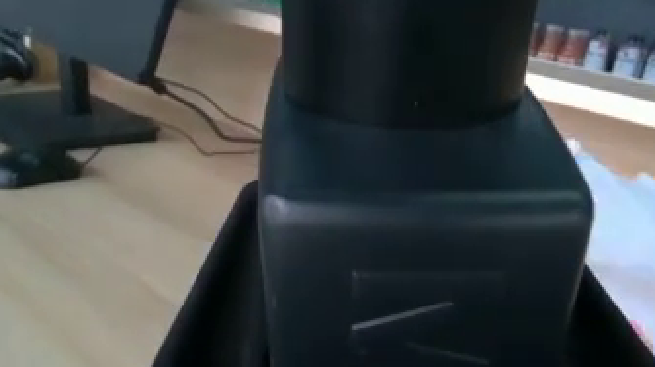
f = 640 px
how much farther is the point at (x=40, y=139) compared to the point at (x=395, y=301)
628 mm
the point at (x=225, y=90) or the point at (x=282, y=342) nearer to camera
the point at (x=282, y=342)
Guess how far the point at (x=40, y=108) is from the lens.
804 mm
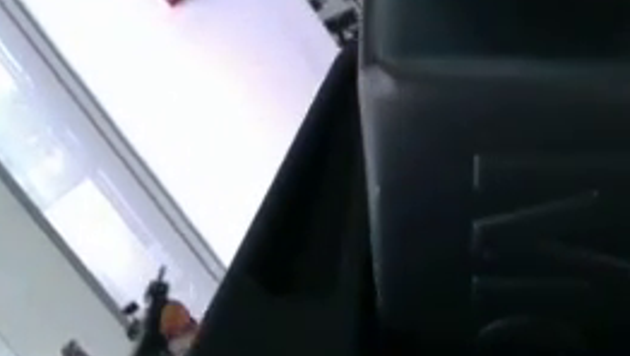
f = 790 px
how much farther is the point at (x=99, y=80) compared to the point at (x=443, y=224)
3700 mm
the point at (x=186, y=78) or the point at (x=3, y=335) nearer to camera
the point at (x=3, y=335)
Guess how far the point at (x=597, y=157) is from the lens.
65 mm
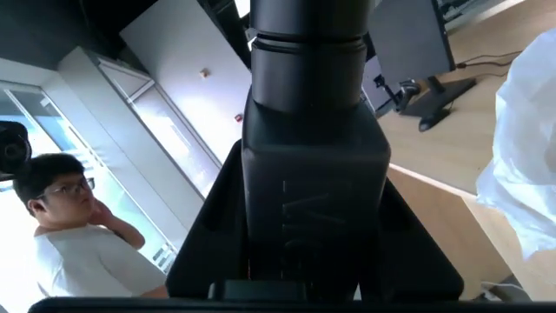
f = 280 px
how much farther is the point at (x=150, y=228) compared to the point at (x=320, y=21)
2669 mm
the point at (x=449, y=207) or the point at (x=451, y=147) nearer to camera
the point at (x=451, y=147)
Guess how far the point at (x=439, y=109) is from the lens.
785 mm
